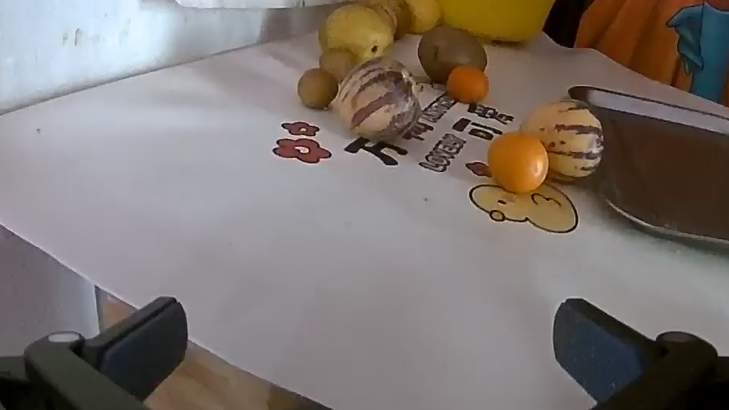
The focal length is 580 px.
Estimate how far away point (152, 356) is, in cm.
10.9
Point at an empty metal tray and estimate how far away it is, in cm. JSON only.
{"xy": [706, 181], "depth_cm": 39.3}
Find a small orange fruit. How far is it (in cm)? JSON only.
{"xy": [518, 162], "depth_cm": 30.3}
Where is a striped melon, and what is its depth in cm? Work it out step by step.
Position in the image: (567, 131)
Opposite edges: (546, 104), (589, 175)
Apparent span = sqrt((589 - 546)^2 + (175 - 104)^2) = 83 px
Real span ≈ 4.9 cm
Distance from the camera = focal length * real span / apparent span = 580 * 4.9 / 83 = 34.2 cm
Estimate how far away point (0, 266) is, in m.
0.29
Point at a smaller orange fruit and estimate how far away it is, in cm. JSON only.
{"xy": [468, 84], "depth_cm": 44.5}
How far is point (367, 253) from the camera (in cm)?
23.4
